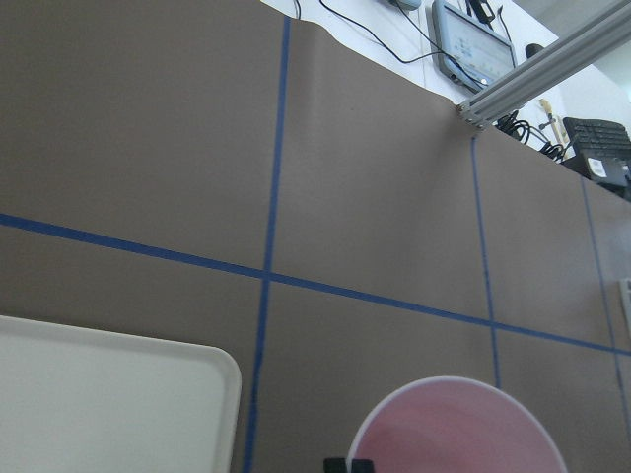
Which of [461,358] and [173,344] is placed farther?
[461,358]

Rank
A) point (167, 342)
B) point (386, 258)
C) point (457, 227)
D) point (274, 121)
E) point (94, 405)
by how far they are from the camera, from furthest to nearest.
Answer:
point (457, 227) > point (386, 258) > point (274, 121) > point (167, 342) > point (94, 405)

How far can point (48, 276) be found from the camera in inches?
15.51

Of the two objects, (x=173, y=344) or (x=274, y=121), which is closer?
(x=173, y=344)

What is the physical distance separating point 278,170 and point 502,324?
441 millimetres

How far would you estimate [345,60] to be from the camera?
0.71 m

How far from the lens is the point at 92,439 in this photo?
37.5 centimetres

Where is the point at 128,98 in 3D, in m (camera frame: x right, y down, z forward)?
(-0.199, -0.150, 0.488)

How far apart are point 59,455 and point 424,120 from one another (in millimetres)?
682

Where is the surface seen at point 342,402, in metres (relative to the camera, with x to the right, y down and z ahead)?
(0.030, 0.186, 0.522)

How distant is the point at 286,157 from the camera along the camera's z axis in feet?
1.92

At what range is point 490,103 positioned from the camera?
2.634ft

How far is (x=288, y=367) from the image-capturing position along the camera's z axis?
0.50 meters

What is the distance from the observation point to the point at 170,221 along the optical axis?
0.47m

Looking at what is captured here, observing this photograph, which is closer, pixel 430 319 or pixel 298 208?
pixel 298 208

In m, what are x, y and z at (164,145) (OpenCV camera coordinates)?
(-0.163, -0.101, 0.494)

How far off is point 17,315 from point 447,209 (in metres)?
0.60

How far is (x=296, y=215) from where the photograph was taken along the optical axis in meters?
0.57

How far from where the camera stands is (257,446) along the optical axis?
0.45 metres

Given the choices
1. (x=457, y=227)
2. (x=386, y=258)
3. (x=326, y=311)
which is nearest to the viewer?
(x=326, y=311)

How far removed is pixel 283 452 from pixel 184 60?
17.83 inches

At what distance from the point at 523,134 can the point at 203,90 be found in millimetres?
857

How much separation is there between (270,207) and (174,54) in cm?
21.1
